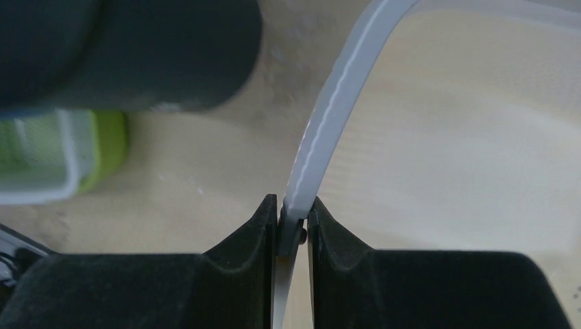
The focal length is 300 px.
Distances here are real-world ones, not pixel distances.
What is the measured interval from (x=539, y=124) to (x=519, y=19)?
0.107 metres

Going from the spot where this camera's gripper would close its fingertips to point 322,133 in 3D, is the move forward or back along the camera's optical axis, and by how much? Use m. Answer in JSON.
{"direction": "back", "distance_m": 0.032}

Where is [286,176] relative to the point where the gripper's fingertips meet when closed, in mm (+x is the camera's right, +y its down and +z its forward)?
(-13, -5, 272)

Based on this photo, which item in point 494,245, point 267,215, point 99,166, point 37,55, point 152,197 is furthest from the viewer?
point 152,197

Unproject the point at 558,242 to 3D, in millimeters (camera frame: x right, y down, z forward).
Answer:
(292, 83, 325)

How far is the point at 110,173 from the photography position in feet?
1.597

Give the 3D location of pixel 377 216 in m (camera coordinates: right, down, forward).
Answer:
(0.099, 0.059, 0.360)

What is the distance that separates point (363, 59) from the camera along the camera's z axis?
0.114 m

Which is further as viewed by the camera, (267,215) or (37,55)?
(37,55)

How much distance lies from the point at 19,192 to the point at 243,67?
36.3 centimetres

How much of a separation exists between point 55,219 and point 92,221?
0.083 metres

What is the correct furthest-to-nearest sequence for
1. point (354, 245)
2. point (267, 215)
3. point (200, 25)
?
point (200, 25) > point (267, 215) > point (354, 245)

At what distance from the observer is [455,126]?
1.053ft

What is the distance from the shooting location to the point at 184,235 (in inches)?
18.76

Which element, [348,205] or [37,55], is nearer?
[37,55]

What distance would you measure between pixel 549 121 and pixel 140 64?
39.0cm

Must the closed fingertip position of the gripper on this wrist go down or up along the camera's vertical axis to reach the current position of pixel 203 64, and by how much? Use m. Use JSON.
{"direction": "up", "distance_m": 0.122}

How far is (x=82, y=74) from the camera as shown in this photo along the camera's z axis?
0.195 metres

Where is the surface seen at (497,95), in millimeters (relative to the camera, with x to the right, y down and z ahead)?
(210, -76, 304)

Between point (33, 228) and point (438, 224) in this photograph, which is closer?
point (438, 224)

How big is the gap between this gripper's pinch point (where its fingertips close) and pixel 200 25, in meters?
0.215

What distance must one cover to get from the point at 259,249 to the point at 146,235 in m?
0.485

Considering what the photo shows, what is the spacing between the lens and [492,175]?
32.3 cm

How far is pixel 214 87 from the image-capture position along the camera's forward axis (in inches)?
13.82

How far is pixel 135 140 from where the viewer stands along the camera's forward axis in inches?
18.39

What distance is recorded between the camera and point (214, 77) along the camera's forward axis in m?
0.332

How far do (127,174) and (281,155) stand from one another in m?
0.264
